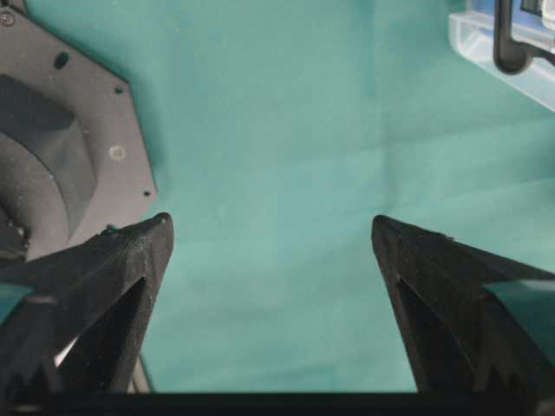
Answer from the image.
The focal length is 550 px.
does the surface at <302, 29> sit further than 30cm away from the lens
yes

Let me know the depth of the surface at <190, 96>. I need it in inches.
15.9in

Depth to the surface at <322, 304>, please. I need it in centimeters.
50.8cm

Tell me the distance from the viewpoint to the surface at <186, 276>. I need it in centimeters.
47.6cm

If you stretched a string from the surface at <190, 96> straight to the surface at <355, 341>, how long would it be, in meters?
0.286m

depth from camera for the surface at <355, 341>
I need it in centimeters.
53.4cm

